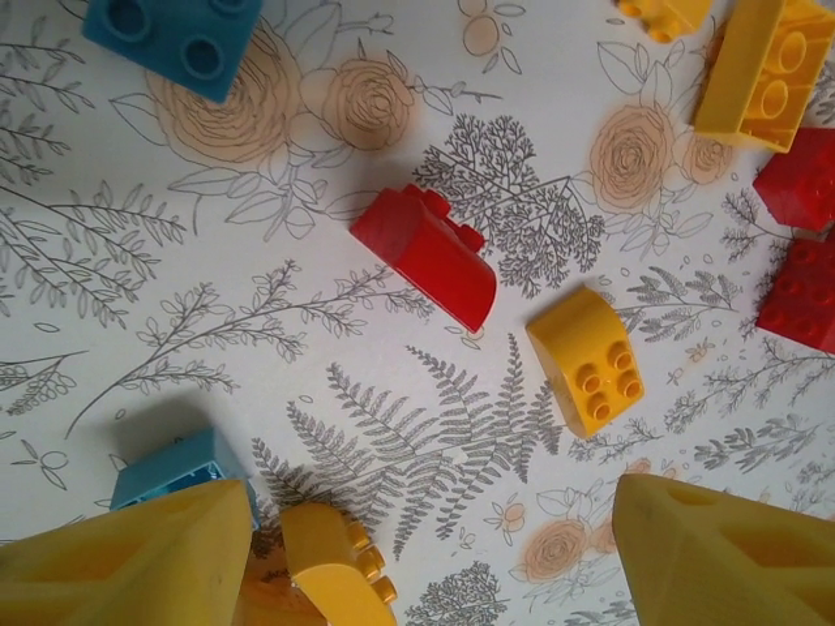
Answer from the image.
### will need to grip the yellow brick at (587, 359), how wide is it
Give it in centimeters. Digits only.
3.6

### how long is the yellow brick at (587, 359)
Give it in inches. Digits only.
2.2

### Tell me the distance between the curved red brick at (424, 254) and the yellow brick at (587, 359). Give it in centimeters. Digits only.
9.9

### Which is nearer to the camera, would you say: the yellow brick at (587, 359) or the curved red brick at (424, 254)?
curved red brick

